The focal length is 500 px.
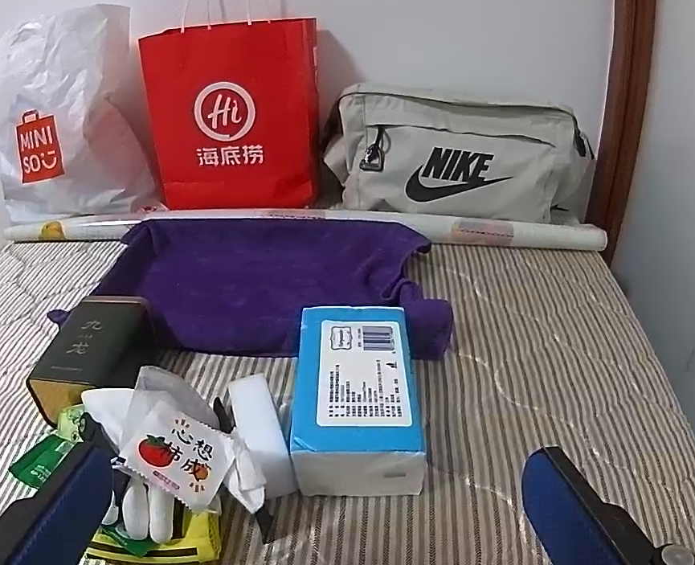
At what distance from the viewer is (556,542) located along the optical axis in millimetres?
89

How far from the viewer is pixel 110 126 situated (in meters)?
0.623

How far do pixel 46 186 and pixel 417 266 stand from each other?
1.753 feet

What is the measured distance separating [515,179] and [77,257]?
2.006 feet

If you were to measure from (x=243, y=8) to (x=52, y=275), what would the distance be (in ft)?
1.569

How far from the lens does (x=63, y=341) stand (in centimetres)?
37.8

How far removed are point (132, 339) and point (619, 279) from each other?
771 millimetres

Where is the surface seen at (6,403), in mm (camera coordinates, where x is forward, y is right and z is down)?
(391, -334, 115)

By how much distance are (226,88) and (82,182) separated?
0.245 m

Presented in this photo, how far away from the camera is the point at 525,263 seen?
0.613 metres

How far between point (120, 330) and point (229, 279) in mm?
185

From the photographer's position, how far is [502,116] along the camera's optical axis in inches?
24.74

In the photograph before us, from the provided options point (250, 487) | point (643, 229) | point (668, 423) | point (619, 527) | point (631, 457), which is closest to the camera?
point (619, 527)

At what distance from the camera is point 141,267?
57.2 cm

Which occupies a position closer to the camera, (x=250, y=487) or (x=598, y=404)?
(x=250, y=487)

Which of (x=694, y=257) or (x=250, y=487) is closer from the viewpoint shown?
(x=250, y=487)

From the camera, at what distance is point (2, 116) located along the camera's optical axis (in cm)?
58.6

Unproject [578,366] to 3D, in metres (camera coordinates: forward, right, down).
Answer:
(0.455, 0.233, 0.081)

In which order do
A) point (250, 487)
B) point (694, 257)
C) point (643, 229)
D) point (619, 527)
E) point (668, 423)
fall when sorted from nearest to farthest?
point (619, 527)
point (250, 487)
point (668, 423)
point (694, 257)
point (643, 229)

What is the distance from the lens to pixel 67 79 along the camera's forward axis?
1.845 ft

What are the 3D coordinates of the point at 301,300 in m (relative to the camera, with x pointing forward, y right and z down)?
(0.527, -0.049, 0.020)

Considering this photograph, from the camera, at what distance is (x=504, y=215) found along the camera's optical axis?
641mm
